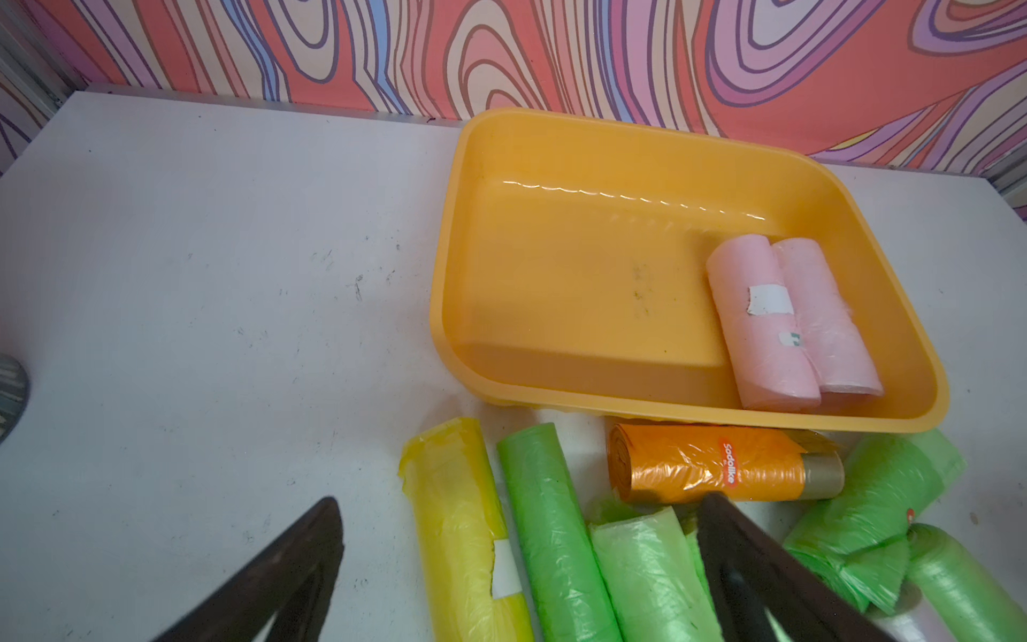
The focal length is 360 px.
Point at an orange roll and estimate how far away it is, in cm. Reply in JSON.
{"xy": [672, 464], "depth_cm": 22.2}
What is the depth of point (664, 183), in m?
0.366
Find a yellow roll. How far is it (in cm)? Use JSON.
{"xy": [444, 462], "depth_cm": 20.2}
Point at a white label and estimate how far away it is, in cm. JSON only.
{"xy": [768, 297], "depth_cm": 28.3}
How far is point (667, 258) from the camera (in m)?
0.349
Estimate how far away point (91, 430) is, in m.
0.227
